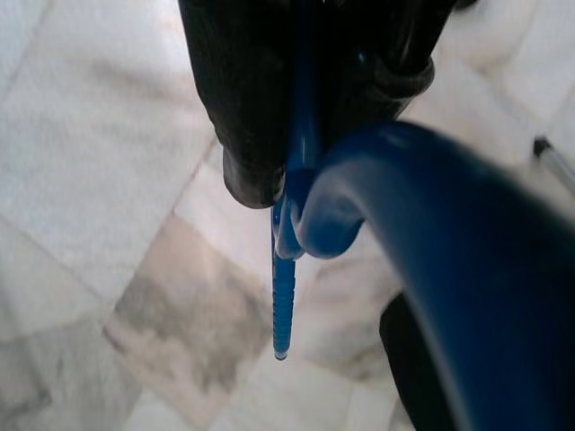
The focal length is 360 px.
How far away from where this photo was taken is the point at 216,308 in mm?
703

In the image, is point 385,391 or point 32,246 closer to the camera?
point 32,246

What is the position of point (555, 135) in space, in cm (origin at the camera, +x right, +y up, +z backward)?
(51.8, 16.3, -68.3)

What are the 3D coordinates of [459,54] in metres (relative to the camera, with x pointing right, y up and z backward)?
(0.302, 0.291, -0.622)

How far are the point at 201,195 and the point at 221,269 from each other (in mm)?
149

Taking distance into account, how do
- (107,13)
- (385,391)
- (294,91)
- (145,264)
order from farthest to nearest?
1. (385,391)
2. (145,264)
3. (107,13)
4. (294,91)

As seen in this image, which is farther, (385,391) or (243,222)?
(385,391)

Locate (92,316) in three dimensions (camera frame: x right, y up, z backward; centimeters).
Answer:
(-37.9, -18.8, -67.7)

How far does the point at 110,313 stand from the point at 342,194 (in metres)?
0.733

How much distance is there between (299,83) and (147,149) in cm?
60.7

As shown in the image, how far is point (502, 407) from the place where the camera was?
0.046 m

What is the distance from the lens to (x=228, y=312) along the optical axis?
708 millimetres

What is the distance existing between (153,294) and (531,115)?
31.37 inches

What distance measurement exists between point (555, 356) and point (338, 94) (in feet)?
0.171

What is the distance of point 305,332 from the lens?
745 mm

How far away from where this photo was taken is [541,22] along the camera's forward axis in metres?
0.625

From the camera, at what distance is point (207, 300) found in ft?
2.282

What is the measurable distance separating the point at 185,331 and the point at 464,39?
2.473 feet

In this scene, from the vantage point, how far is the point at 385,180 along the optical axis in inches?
2.27

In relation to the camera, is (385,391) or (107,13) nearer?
(107,13)

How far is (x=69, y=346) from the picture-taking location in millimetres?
689

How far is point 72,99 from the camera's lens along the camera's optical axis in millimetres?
579

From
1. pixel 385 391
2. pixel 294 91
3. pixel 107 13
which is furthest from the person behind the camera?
pixel 385 391
